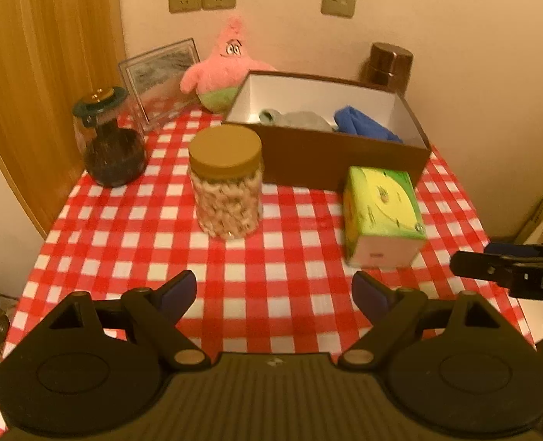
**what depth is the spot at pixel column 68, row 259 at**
37.1 centimetres

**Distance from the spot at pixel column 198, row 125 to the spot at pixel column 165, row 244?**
33.6 centimetres

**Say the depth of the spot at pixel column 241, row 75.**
57.9 centimetres

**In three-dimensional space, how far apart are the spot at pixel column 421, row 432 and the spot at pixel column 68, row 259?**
48.2 centimetres

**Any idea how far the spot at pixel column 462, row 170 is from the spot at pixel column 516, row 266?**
105.3 centimetres

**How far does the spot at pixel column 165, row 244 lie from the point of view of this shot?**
41.1 centimetres

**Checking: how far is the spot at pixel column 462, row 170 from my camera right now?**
96.0 centimetres

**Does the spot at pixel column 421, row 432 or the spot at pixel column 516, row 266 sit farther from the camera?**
The spot at pixel column 516, row 266

